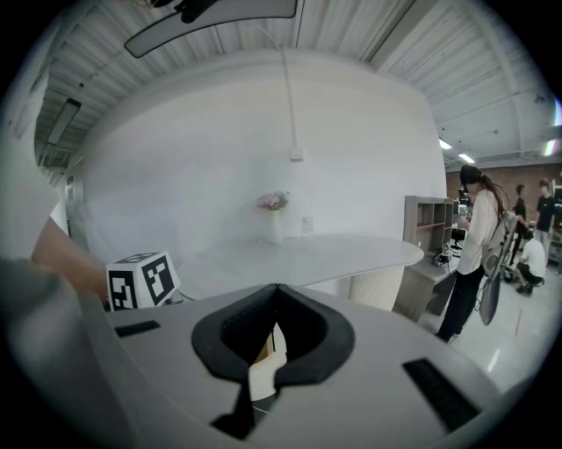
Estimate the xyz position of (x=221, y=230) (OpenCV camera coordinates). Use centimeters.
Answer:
(-41.5, 5.8, 89.7)

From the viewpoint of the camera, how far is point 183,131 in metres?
0.80

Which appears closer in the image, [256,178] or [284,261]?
[284,261]

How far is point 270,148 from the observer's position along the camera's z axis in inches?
33.44

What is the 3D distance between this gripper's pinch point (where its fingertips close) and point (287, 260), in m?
0.46

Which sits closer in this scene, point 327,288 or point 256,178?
point 256,178

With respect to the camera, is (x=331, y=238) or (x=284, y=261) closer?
(x=284, y=261)

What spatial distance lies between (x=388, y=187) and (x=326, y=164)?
0.60 meters

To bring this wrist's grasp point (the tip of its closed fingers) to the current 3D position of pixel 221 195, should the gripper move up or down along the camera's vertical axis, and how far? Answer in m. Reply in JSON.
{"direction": "up", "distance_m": 0.235}

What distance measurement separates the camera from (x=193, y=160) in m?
0.83

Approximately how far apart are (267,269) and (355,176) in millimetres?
907

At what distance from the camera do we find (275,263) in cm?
52.8

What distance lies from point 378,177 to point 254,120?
3.486 feet

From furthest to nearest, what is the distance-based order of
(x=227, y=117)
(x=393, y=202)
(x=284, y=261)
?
(x=393, y=202)
(x=227, y=117)
(x=284, y=261)

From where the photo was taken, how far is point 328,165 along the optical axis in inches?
34.62

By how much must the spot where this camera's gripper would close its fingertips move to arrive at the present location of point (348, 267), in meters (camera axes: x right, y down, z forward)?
(0.257, 0.113, 0.338)

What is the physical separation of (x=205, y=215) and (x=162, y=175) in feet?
1.72

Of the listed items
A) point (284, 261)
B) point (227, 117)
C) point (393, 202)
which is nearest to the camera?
point (284, 261)

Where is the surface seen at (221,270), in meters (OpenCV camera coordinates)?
(-0.226, 0.188, 0.474)

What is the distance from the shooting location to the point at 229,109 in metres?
0.80

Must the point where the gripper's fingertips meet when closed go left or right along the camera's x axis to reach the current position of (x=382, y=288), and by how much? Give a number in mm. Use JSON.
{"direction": "right", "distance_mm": 510}

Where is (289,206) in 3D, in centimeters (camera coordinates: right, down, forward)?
(6.3, -10.7, 90.0)

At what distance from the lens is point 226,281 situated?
396mm

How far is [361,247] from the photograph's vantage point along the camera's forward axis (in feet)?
2.05

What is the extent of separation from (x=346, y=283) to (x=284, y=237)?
67.6 centimetres

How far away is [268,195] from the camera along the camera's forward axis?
30.19 inches

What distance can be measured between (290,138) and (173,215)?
1.04m
